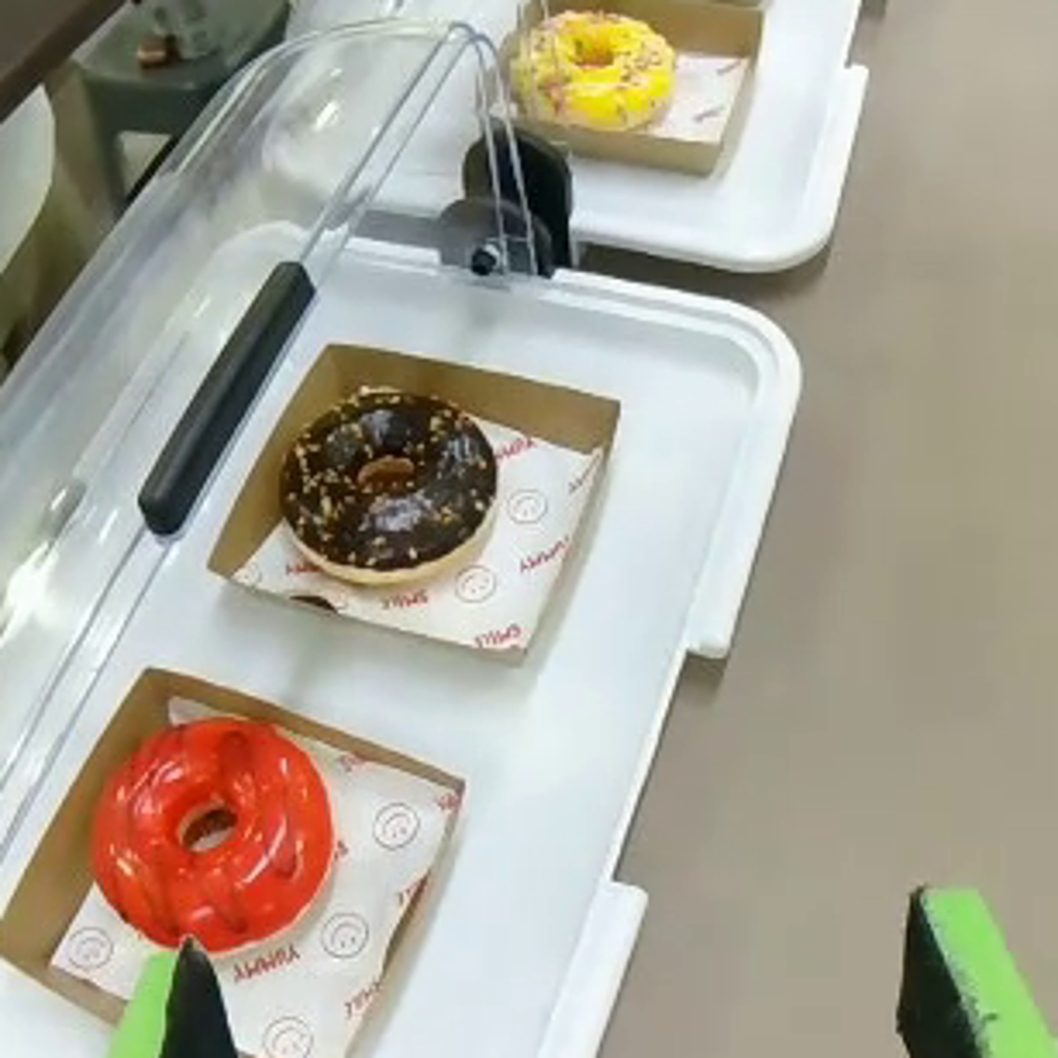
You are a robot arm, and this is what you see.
Operator: To bring the red glazed donut at (242, 890) toward the yellow sprinkled donut at (587, 67), should the gripper drag it leftward in the image?
Robot: no
Operator: Compared with the red glazed donut at (242, 890), does the yellow sprinkled donut at (587, 67) need the focus ring turned more toward infinity?
Robot: yes
Operator: If someone pokes the right side of the yellow sprinkled donut at (587, 67) from the camera's perspective, does it slide farther or closer with respect to the red glazed donut at (242, 890)?
Robot: closer
Operator: Suppose a lens blur is added that grows stronger with distance from the camera. Which of the red glazed donut at (242, 890) or the yellow sprinkled donut at (587, 67) would be more blurred?
Robot: the yellow sprinkled donut
